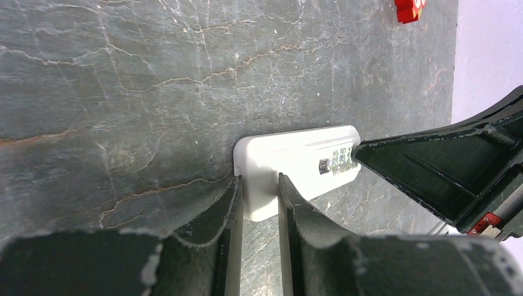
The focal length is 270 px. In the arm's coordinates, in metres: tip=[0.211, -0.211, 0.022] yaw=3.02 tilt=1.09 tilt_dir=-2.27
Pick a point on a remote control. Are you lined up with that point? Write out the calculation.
Remote control: at (296, 161)
Spot straight below the gripper: (261, 183)
Offset right in the image ≈ 0.026 m
Offset up in the image ≈ 0.010 m
Image right, in the arm's axes = (cos(yaw), sin(yaw)) = (cos(3.02), sin(3.02)) = (-0.993, 0.121)
Image up, in the arm's axes = (-sin(yaw), cos(yaw)) = (-0.121, -0.993)
Move = offset right * image right + offset up * image up = 0.026 * (-0.993, 0.121) + 0.010 * (-0.121, -0.993) = (-0.027, -0.007) m
Goal = tip + move = (0.211, -0.211) + (-0.027, -0.007) = (0.184, -0.218) m
Distance to move = sqrt((-0.027)^2 + (-0.007)^2) = 0.028 m
Lined up (within 0.02 m)? 0.028 >= 0.02, so no
